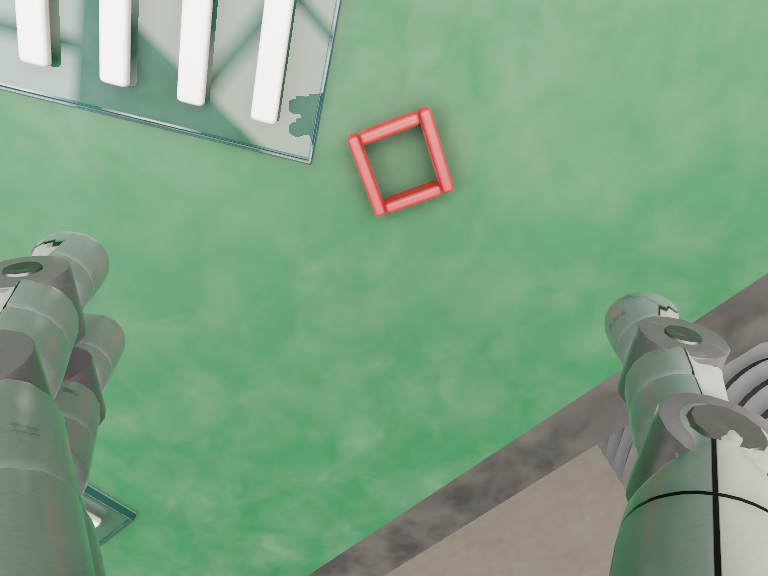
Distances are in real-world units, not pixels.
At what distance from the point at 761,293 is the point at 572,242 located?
0.17 m

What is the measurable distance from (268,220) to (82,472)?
264 millimetres

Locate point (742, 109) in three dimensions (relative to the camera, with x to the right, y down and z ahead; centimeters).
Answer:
(24.0, -11.9, 31.5)

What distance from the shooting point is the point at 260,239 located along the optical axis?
34.3cm

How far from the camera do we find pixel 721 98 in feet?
1.02

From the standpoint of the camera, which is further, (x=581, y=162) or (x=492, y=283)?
(x=492, y=283)

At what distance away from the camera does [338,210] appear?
336mm

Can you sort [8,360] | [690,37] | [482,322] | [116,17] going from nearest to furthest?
[8,360], [116,17], [690,37], [482,322]

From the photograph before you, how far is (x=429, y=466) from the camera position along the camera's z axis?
1.471 ft

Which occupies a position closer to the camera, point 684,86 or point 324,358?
point 684,86

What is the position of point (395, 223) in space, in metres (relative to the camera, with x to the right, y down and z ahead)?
(0.008, -0.047, 0.341)

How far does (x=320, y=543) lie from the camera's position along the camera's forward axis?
491 millimetres

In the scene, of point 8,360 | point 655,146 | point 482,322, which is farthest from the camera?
point 482,322

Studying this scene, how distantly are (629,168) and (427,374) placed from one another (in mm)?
219

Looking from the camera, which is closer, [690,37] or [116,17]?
[116,17]

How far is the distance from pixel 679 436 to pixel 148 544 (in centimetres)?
55.3

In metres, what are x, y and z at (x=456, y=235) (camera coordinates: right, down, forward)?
(0.053, -0.039, 0.347)

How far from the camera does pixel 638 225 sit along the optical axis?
34.9cm

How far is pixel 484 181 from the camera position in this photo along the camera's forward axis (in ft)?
1.08

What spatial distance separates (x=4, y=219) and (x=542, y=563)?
75.04 inches

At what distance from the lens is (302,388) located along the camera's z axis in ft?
1.32

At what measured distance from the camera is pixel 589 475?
1.51 meters

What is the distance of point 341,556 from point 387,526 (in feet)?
0.22
